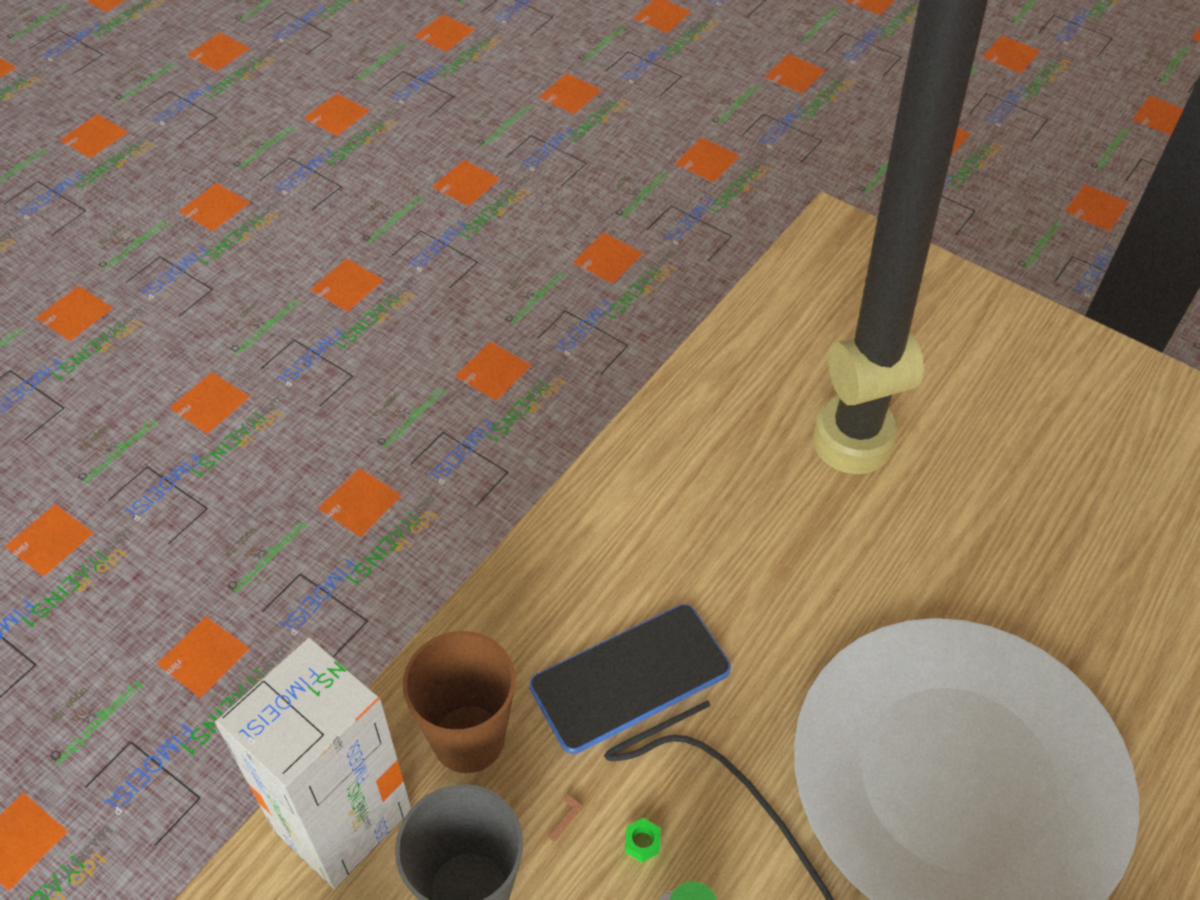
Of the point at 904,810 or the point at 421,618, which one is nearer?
the point at 904,810

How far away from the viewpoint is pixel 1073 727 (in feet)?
3.304

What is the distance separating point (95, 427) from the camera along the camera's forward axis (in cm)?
204.7

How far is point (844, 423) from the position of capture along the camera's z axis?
1.137 metres

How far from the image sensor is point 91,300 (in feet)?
7.246

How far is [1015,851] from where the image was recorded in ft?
3.136

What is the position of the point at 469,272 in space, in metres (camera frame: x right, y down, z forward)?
(-0.231, -0.315, 2.263)

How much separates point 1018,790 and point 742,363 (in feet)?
1.537

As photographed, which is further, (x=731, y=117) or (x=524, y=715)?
(x=731, y=117)

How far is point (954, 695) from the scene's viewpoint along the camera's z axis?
103.1 centimetres

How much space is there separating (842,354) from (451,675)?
41.9cm

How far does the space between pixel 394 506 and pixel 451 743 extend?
3.521ft

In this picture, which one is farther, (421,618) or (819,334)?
(421,618)

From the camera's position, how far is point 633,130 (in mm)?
2497

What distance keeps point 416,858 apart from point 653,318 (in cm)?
142.6

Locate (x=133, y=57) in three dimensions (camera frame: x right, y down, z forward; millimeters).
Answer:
(-952, -801, 2605)

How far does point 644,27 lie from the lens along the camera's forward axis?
8.834 feet
